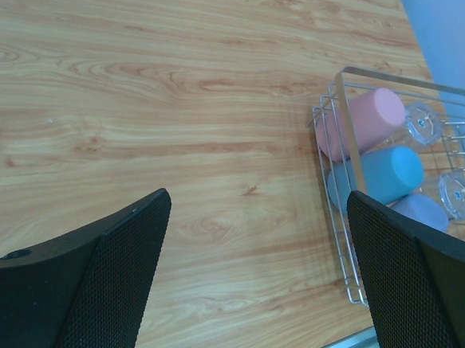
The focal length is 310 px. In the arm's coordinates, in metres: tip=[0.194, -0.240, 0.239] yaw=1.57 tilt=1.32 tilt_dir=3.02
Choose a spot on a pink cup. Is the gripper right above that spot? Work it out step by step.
Pink cup: at (378, 112)
Where the gripper would land: (168, 257)
Offset right in the image ≈ 0.200 m
Offset up in the image ≈ 0.161 m
Image right, in the arm's axes = (cos(yaw), sin(yaw)) = (cos(1.57), sin(1.57)) = (0.001, 1.000)
Image up, in the arm's axes = (-sin(yaw), cos(yaw)) = (-1.000, 0.001)
Move = offset right × image right + offset up × image up = 0.200 × (0.001, 1.000) + 0.161 × (-1.000, 0.001) = (-0.161, 0.200) m
Target = tip + move = (0.194, -0.240) + (-0.161, 0.200) = (0.033, -0.040) m
Distance to move = √((-0.161)² + 0.200²) = 0.257 m
Lined up (within 0.02 m)? 0.257 ≥ 0.02, so no
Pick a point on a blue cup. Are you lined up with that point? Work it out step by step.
Blue cup: at (392, 169)
Where the gripper would land: (168, 257)
Offset right in the image ≈ 0.213 m
Offset up in the image ≈ 0.093 m
Image right, in the arm's axes = (cos(yaw), sin(yaw)) = (cos(1.57), sin(1.57)) = (0.001, 1.000)
Image up, in the arm's axes = (-sin(yaw), cos(yaw)) = (-1.000, 0.001)
Move = offset right × image right + offset up × image up = 0.213 × (0.001, 1.000) + 0.093 × (-1.000, 0.001) = (-0.093, 0.213) m
Target = tip + move = (0.194, -0.240) + (-0.093, 0.213) = (0.101, -0.027) m
Distance to move = √((-0.093)² + 0.213²) = 0.232 m
Lined up (within 0.02 m)? 0.232 ≥ 0.02, so no
